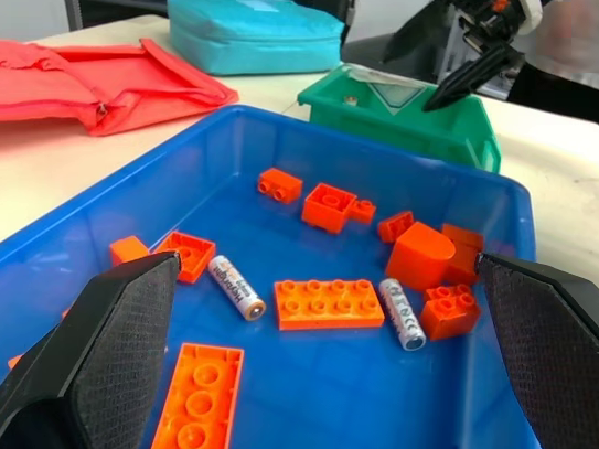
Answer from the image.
estimated depth of the spot at (54, 266) - 20.4 cm
sensor-to-spot at (576, 414) distance - 6.6 cm
the flat orange brick at (329, 302) camera depth - 25.0 cm
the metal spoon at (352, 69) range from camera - metal spoon not found
